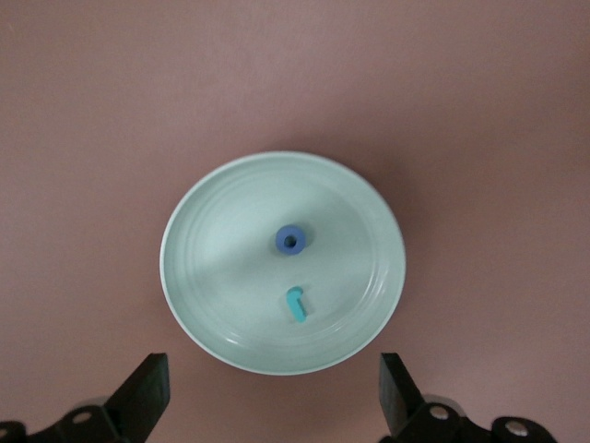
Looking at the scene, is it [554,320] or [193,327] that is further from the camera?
[554,320]

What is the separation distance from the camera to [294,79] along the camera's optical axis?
0.268 meters

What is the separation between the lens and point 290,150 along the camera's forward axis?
285 millimetres

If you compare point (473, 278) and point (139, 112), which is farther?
point (473, 278)

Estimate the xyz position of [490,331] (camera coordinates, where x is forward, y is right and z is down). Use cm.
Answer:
(34.3, 18.7, 10.3)

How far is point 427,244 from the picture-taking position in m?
0.313

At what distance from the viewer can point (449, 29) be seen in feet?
0.857

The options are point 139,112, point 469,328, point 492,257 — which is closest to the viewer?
point 139,112

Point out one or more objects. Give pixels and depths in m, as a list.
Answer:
- green plate (212, 277): 0.308 m

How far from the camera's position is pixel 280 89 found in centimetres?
27.0

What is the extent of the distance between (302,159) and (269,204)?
0.050m

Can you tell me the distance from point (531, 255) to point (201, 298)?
11.68 inches

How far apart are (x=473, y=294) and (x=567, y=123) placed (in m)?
0.163

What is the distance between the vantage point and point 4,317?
321 mm

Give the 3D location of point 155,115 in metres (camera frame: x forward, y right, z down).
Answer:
(0.273, -0.109, -0.084)

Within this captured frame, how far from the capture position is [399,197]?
0.299m

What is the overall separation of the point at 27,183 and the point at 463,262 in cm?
37.4

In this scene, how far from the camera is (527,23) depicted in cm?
26.2
